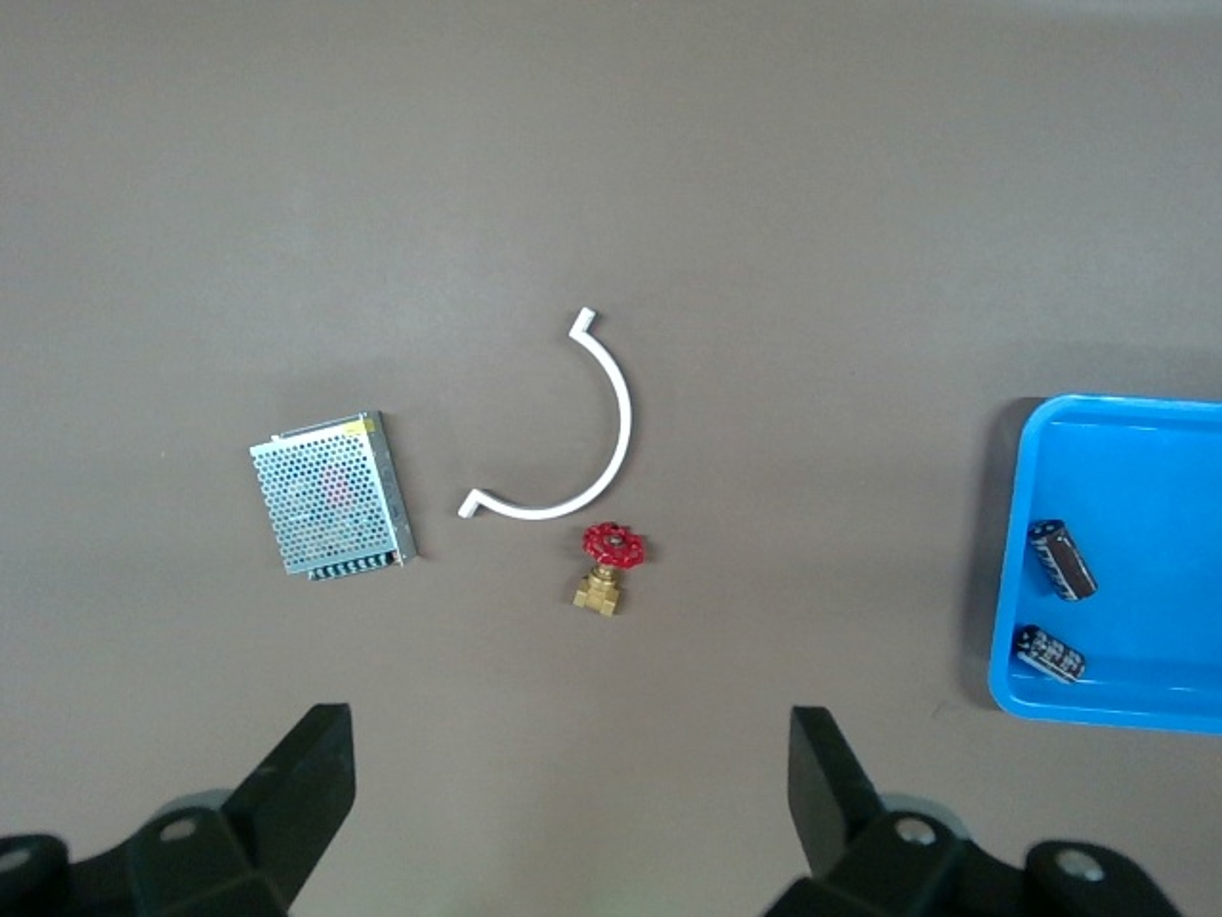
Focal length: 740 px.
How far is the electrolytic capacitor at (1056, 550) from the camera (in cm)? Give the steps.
Real size ≈ 6.7 cm
Edge pixels: (1041, 522), (1082, 598)
Apparent size = sqrt((1082 - 1041)^2 + (598 - 522)^2) = 86 px
Distance from the camera = focal length * real size / apparent size = 740 * 6.7 / 86 = 57.7 cm
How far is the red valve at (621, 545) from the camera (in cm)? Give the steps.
Real size ≈ 5.0 cm
Edge pixels: (583, 545), (644, 545)
Apparent size = 644 - 583 = 61 px
Distance from the camera = focal length * real size / apparent size = 740 * 5.0 / 61 = 60.7 cm
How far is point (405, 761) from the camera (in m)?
0.67
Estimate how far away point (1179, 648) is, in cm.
60.9
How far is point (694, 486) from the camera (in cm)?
61.8
